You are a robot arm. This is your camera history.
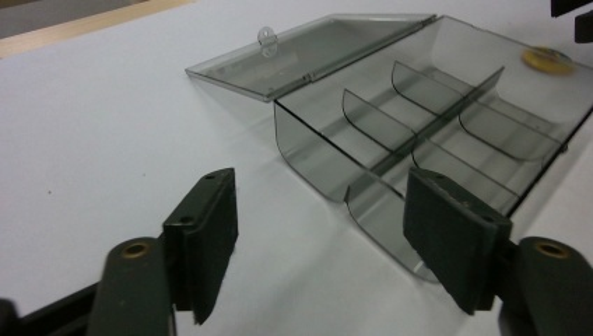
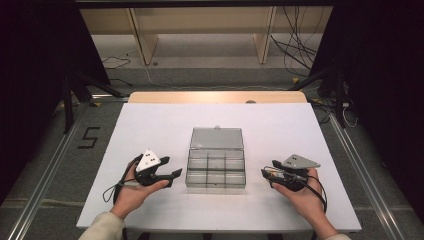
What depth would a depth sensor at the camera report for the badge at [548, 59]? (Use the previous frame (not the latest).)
21.1 cm
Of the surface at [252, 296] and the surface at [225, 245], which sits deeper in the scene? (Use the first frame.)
The surface at [252, 296]
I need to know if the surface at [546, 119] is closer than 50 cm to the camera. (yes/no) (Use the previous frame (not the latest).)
Yes
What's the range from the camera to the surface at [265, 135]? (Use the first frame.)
22.0 cm
